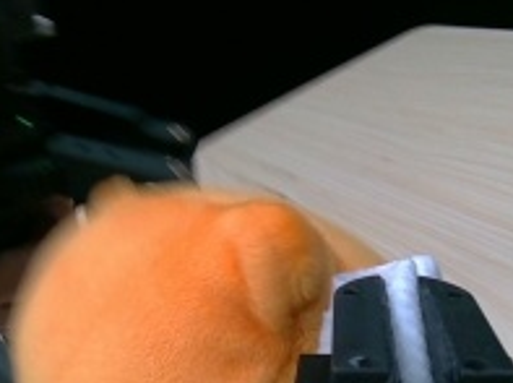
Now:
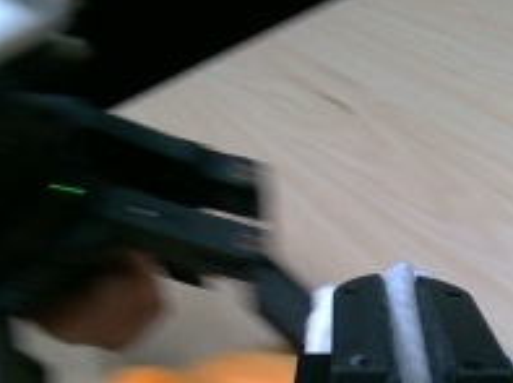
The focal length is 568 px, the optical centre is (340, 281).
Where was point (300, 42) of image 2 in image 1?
[242, 144]
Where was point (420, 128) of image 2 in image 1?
[356, 211]
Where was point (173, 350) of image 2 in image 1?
out of view
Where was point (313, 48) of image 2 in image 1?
[254, 147]
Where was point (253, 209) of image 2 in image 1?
moved
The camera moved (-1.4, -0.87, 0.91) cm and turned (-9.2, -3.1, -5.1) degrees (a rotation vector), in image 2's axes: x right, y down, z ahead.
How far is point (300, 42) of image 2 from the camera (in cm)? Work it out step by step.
In image 1: (242, 144)
Lens distortion: small
Without the rotation = (242, 144) rotated by (9.2, 3.1, 5.1) degrees = (286, 37)
Shift in x = 286 - 300 = -14 px
Pixels from centre = 286 - 340 = -54 px
Depth = (focal length × move right - pixels from centre × move ahead) / shift = (568 × (-1.4) - (-54) × 0.91) / (-14) = (-795.2 - (-49.14)) / (-14) = -746.06 / (-14) = 53.3 cm
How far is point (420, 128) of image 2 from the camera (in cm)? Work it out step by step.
In image 1: (356, 211)
Lens distortion: small
Without the rotation = (356, 211) rotated by (9.2, 3.1, 5.1) degrees = (398, 119)
Shift in x = 398 - 420 = -22 px
Pixels from centre = 398 - 340 = 58 px
Depth = (focal length × move right - pixels from centre × move ahead) / shift = (568 × (-1.4) - 58 × 0.91) / (-22) = (-795.2 - 52.78) / (-22) = -847.98 / (-22) = 38.5 cm
